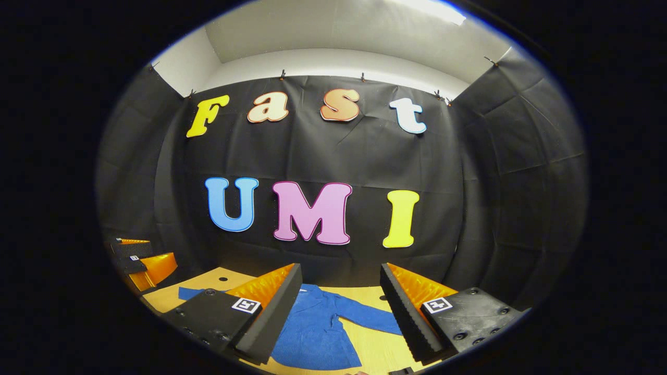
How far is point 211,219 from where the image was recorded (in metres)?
0.760

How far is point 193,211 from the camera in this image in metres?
0.748

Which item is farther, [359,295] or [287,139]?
[287,139]

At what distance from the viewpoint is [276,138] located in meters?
0.778

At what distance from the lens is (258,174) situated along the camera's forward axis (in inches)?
30.55

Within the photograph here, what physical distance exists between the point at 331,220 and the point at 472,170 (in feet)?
2.865

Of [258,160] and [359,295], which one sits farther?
[258,160]

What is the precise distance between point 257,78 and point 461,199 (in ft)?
5.267

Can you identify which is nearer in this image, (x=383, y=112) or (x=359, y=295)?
(x=359, y=295)

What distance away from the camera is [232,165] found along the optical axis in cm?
77.4

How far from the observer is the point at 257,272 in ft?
2.567

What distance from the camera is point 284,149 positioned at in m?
0.775

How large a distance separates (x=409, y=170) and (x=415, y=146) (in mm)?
155

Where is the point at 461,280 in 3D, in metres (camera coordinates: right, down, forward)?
(0.709, 0.566, 0.598)

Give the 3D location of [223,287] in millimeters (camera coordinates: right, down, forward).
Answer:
(-569, 550, 571)

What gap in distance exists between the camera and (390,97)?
0.808 metres

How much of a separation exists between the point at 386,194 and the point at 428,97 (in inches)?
32.64

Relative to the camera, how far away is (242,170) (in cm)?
77.5

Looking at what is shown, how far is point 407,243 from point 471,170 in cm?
62.1

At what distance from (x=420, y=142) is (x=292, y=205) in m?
0.758

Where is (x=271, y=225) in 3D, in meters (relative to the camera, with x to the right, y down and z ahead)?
(-0.318, 0.188, 0.775)
